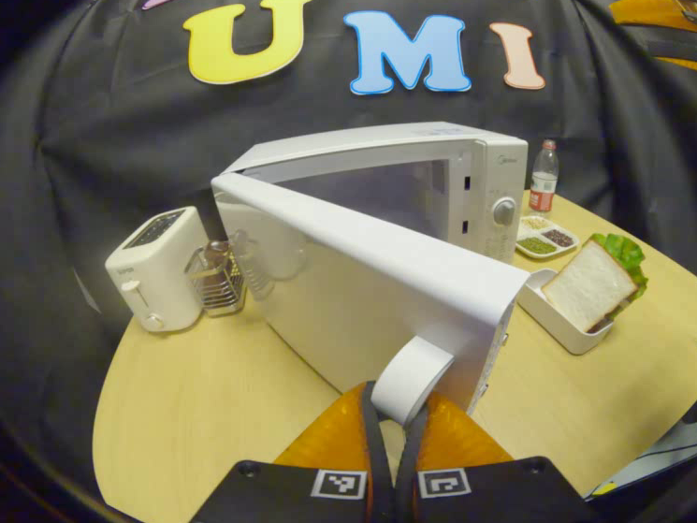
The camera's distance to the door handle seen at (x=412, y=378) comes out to 114 millimetres.
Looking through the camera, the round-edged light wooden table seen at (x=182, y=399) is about 336 millimetres away.
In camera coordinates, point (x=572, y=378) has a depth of 279 millimetres.
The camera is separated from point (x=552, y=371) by 298 millimetres.
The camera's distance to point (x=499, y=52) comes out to 616 millimetres.
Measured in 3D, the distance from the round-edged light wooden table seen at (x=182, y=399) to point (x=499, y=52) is 1205 millimetres.
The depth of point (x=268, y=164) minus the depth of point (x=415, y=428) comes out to 252 millimetres.
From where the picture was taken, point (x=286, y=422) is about 308 millimetres away.
